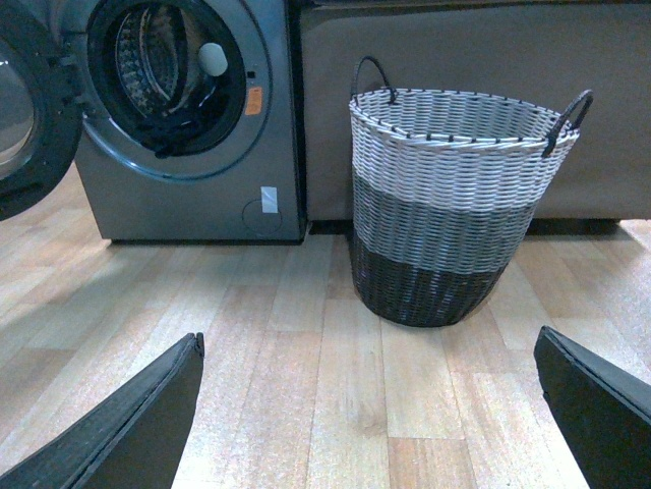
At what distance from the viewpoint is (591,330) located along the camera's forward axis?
868mm

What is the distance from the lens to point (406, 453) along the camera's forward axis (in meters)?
0.637

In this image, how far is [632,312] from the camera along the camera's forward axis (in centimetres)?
91.0

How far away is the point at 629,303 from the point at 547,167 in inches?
19.03

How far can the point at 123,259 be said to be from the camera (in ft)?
3.740

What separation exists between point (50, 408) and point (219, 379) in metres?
0.299

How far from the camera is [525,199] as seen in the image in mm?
715

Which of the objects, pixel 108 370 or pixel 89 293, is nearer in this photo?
pixel 108 370

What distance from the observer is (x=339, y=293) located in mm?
1004

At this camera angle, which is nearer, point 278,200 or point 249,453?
point 249,453

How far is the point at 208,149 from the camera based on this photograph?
0.999 meters

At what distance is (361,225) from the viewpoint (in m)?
0.842

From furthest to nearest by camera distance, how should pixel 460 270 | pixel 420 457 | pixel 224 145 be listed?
pixel 224 145 → pixel 460 270 → pixel 420 457

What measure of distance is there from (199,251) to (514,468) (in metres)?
0.915

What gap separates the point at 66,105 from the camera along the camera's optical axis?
88.2 cm

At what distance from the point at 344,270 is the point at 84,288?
2.209ft

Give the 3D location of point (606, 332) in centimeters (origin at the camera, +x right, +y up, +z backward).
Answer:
(60.4, -17.9, -86.2)

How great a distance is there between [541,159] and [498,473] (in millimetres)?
501

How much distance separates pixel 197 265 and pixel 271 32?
2.005 ft

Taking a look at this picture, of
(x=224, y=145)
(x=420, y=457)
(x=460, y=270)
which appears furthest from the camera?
(x=224, y=145)

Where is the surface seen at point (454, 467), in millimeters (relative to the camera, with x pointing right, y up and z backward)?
(197, -334, -617)

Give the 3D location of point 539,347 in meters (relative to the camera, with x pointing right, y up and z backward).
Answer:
(0.053, -0.024, -0.100)

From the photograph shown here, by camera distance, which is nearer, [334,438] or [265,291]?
[334,438]
